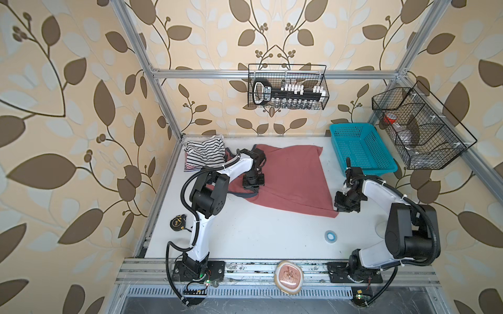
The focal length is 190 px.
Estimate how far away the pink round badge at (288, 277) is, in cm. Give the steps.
Actual size ≈ 11.0 cm
Edges: (273, 277), (303, 277)
Size in pixels = 303 − 273 = 30 px
Depth = focal length × actual size ÷ size in pixels = 190 × 11.0 ÷ 30 = 69.7 cm
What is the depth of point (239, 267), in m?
0.768
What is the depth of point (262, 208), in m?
0.927
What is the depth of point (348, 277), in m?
0.738
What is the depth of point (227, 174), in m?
0.587
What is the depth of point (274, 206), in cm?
92.8
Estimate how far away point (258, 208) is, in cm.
93.5
